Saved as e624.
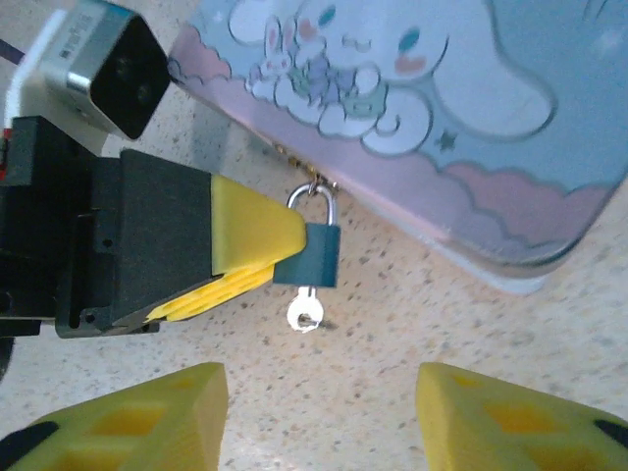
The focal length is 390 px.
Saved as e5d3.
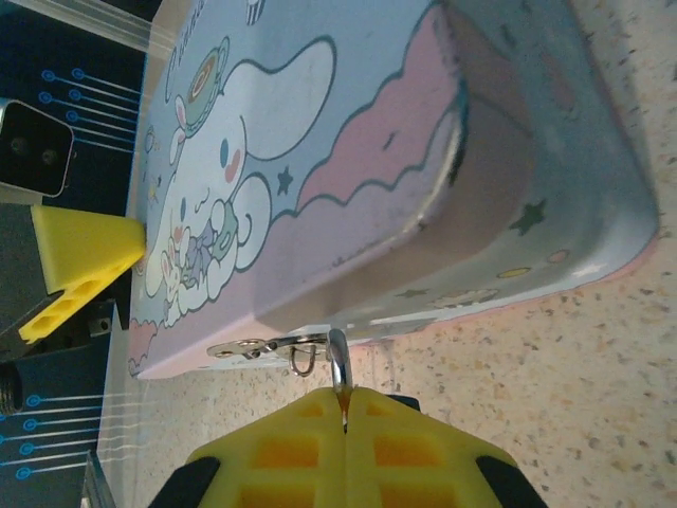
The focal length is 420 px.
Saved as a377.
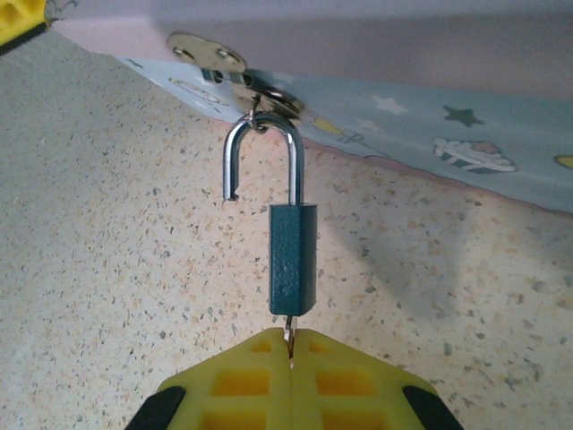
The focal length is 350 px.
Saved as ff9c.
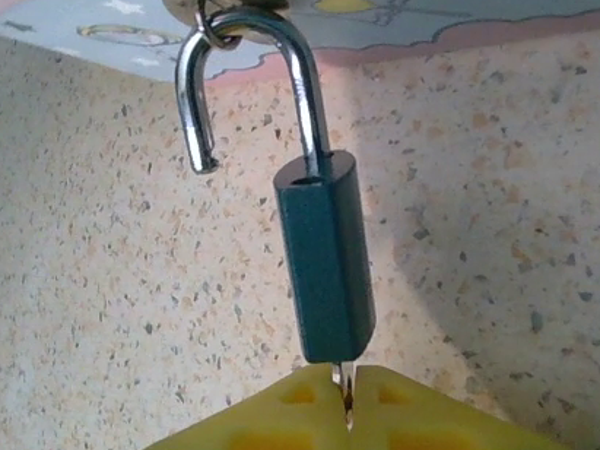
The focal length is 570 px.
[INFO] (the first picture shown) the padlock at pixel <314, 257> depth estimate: 145 millimetres
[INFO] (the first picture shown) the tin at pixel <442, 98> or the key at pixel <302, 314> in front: the tin
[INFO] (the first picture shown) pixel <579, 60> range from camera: 91 millimetres
